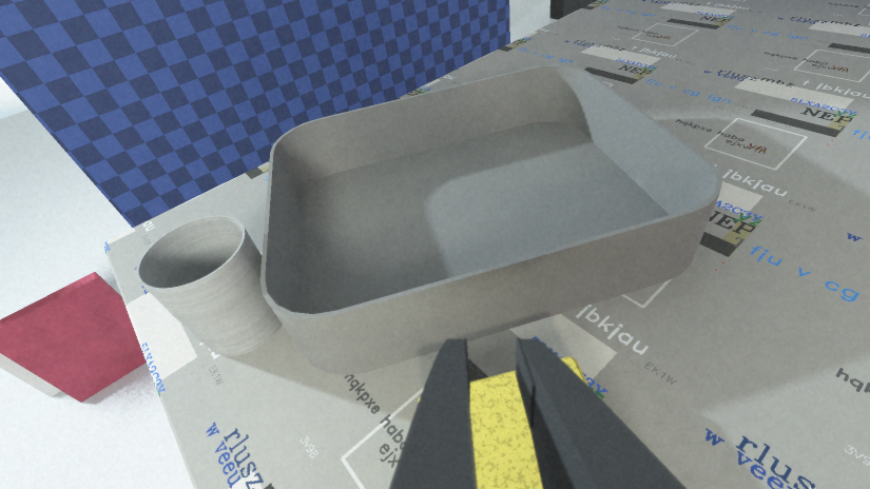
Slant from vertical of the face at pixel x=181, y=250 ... 0°
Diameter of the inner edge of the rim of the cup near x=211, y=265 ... 5.3 centimetres
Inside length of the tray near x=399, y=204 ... 24.7 centimetres
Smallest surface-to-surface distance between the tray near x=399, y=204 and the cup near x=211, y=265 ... 0.5 centimetres
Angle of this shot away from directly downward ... 47°
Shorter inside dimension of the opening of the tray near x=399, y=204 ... 19.9 centimetres
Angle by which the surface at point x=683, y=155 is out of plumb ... 0°
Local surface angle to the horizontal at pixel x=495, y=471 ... 0°
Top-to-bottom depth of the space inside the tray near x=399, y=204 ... 5.0 centimetres
